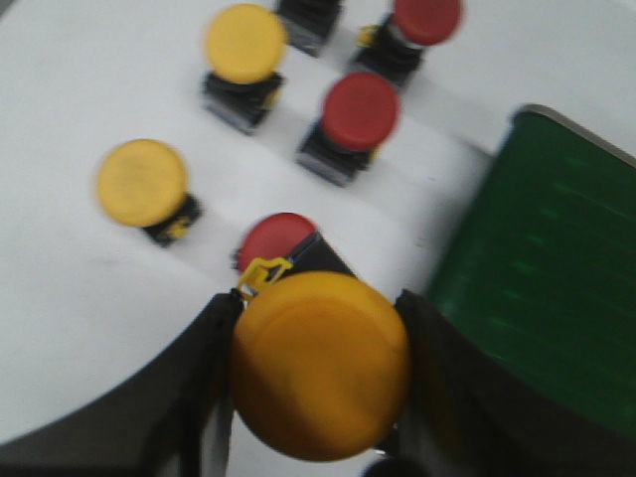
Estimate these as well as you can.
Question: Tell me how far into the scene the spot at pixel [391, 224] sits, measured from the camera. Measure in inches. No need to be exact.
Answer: 12 inches

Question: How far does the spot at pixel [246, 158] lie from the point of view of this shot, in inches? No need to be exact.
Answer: 11 inches

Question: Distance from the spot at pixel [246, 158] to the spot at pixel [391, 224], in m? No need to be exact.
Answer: 0.10 metres

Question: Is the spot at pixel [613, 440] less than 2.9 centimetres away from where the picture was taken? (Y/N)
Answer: N

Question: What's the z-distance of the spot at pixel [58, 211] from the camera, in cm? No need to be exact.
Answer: 27 centimetres

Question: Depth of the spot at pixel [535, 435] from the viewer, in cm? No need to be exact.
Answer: 6 centimetres

